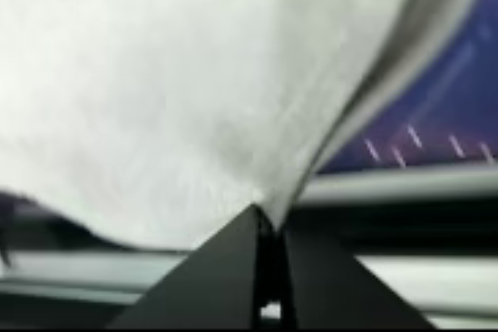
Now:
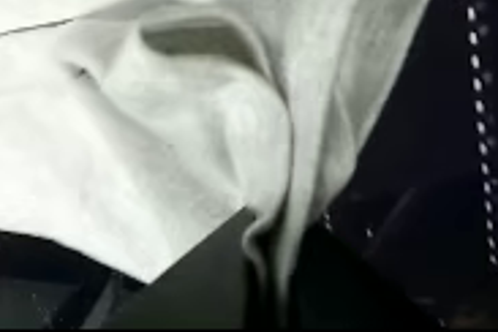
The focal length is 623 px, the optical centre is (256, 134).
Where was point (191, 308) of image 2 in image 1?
on the gripper
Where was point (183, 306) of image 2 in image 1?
on the gripper
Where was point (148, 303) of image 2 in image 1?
on the gripper
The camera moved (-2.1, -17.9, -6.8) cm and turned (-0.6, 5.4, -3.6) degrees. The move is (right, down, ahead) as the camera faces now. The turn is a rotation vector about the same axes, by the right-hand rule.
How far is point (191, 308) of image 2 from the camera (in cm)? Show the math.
In image 1: it moves with the camera, so can't triangulate
Depth by eye ≈ 12.8 cm
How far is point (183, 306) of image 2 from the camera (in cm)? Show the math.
In image 1: it moves with the camera, so can't triangulate
Depth by eye ≈ 12.8 cm
